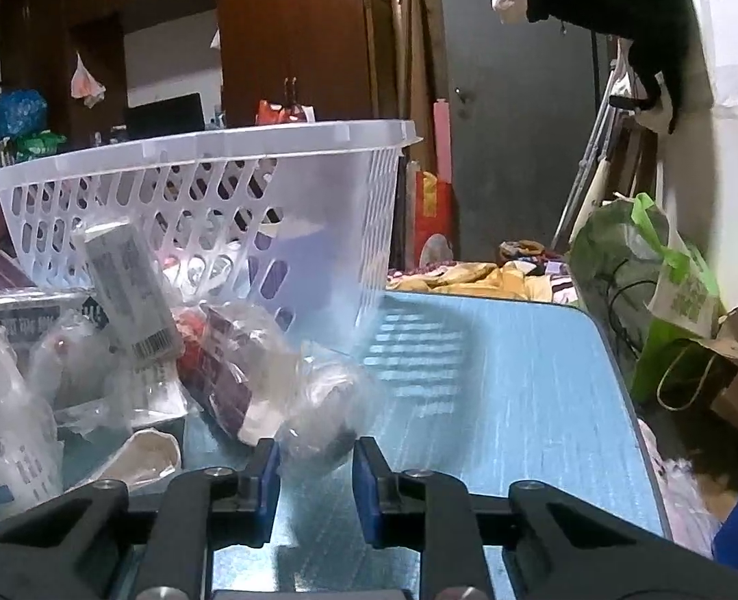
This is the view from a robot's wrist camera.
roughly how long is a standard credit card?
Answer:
about 8.5 cm
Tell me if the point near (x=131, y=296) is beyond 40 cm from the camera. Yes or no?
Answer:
no
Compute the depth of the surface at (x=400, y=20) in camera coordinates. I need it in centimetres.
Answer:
239.0 cm
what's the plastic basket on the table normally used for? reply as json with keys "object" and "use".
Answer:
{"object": "plastic basket", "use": "holding and carrying things like laundry or household items"}
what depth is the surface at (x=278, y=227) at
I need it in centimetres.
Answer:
24.4 cm
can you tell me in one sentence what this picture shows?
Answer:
a black two-fingered gripper reaches over a light blue table with a pile of plastic-wrapped items and a see-through plastic basket, in a cluttered room with bags and a grey door behind.
